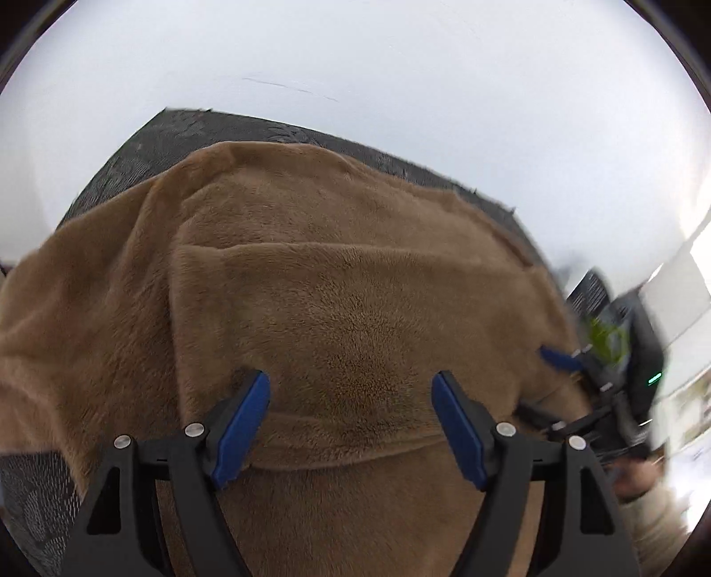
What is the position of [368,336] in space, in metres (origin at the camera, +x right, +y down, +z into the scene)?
(0.009, 0.018, 0.153)

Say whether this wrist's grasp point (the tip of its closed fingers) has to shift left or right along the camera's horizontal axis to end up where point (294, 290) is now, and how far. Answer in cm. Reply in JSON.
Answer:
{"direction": "left", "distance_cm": 3.1}

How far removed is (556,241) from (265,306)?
38.04 inches

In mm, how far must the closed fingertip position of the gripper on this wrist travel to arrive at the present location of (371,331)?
34

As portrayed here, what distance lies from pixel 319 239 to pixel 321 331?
75mm

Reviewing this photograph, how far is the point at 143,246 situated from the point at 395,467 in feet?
0.596

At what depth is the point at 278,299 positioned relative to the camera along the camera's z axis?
14.2cm

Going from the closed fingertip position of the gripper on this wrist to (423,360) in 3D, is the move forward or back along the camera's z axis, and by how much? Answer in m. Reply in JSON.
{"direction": "forward", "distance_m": 0.032}

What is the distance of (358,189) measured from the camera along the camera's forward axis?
255 mm

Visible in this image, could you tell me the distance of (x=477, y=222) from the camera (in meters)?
0.352

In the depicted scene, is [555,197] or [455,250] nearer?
[455,250]

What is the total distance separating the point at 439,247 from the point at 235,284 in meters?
0.199

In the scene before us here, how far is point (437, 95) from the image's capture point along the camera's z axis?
0.333 meters

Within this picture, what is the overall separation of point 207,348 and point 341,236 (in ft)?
0.422

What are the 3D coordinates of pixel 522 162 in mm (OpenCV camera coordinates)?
(368, -305, 456)

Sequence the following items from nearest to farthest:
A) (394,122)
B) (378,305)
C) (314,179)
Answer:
1. (378,305)
2. (314,179)
3. (394,122)

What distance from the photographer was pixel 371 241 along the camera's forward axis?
0.216 metres

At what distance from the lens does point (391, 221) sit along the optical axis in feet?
0.821

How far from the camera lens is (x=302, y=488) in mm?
104

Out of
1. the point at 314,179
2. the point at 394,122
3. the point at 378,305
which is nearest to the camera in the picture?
the point at 378,305

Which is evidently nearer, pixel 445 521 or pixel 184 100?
pixel 445 521

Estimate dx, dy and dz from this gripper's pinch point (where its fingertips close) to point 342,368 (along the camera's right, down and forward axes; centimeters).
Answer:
(-0.4, -0.2, 0.6)

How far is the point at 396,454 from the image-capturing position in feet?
0.428

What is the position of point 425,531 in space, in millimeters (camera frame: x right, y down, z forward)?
(40, 125, 109)

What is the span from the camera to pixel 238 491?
9.2cm

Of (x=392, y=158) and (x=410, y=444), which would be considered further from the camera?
(x=392, y=158)

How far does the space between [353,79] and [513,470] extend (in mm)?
446
